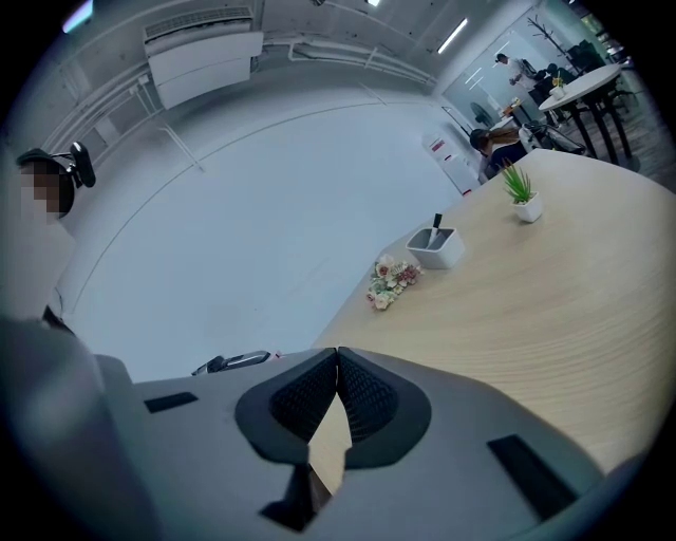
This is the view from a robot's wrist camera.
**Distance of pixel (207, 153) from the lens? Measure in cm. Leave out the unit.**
85.1

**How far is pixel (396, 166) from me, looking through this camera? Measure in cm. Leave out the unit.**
142.0

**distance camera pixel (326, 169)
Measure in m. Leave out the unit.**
1.131

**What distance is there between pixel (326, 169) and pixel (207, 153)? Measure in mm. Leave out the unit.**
958

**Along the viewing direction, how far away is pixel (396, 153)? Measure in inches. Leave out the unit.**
58.4

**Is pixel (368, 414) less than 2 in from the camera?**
No

